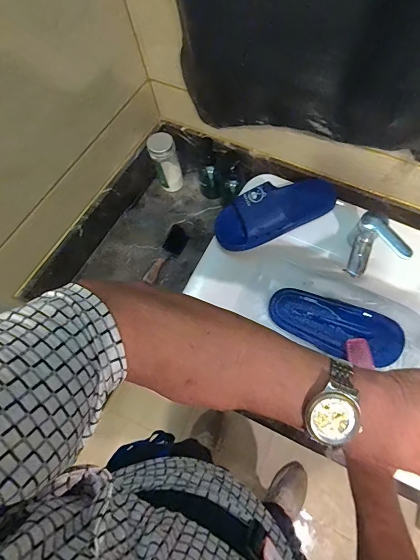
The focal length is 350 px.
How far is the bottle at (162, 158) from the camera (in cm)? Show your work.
Opposite edges: (155, 132), (178, 190)
True size parallel to the image plane: about 14.3 cm
Apparent size = sqrt((178 - 155)^2 + (190 - 132)^2) = 62 px
Distance = focal length * true size / apparent size = 350 * 14.3 / 62 = 80.7 cm
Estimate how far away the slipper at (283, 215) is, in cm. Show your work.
Opposite edges: (216, 239), (330, 183)
True size parallel to the image plane: about 25.7 cm
Apparent size = sqrt((330 - 216)^2 + (239 - 183)^2) = 127 px
Distance = focal length * true size / apparent size = 350 * 25.7 / 127 = 70.8 cm
